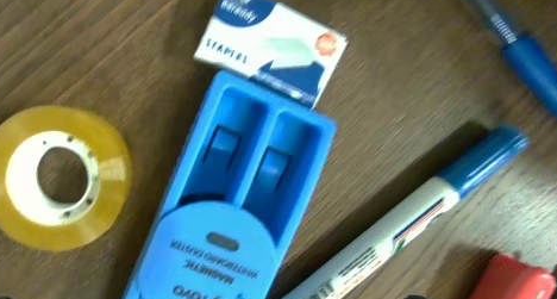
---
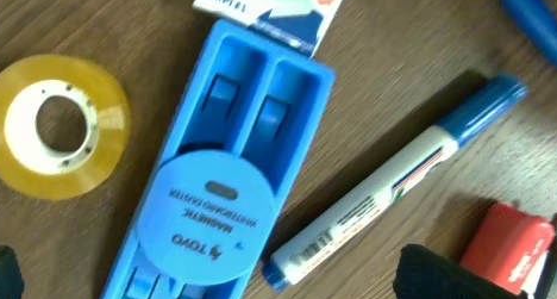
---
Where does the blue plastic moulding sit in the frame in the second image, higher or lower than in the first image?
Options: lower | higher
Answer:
higher
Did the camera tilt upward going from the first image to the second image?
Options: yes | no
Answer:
no
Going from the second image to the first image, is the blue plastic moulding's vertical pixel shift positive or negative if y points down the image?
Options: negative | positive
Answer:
positive
